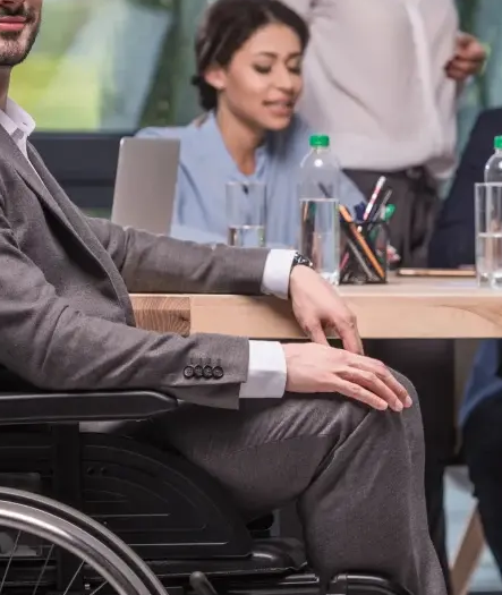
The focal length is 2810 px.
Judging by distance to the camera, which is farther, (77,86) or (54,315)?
(77,86)

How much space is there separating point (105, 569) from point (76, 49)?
5139mm

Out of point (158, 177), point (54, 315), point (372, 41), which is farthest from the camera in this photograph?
point (372, 41)

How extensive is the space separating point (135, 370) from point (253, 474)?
0.83ft

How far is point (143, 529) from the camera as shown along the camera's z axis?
3350 mm

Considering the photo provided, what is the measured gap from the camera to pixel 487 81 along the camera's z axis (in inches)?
324

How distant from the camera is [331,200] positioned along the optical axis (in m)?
4.78

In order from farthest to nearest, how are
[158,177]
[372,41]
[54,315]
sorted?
[372,41], [158,177], [54,315]

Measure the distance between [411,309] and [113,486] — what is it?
0.77m

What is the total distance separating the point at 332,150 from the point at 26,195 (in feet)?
11.2

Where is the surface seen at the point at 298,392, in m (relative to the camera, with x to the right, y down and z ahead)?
(0.06, 0.12, 3.44)

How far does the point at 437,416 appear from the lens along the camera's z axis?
6.11 meters

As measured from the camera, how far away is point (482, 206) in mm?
5014

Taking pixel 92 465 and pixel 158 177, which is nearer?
pixel 92 465

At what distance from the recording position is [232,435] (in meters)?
3.42

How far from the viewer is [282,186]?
21.4 ft

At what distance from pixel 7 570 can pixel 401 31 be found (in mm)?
3951

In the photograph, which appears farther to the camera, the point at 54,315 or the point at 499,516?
the point at 499,516

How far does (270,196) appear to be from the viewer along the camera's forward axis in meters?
6.47

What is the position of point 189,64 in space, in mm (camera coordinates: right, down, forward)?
(-180, -686, 8243)

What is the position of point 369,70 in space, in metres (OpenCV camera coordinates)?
(0.30, -0.57, 7.01)

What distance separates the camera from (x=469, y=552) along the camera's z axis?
5.97 meters

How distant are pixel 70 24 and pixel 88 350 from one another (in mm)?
4965
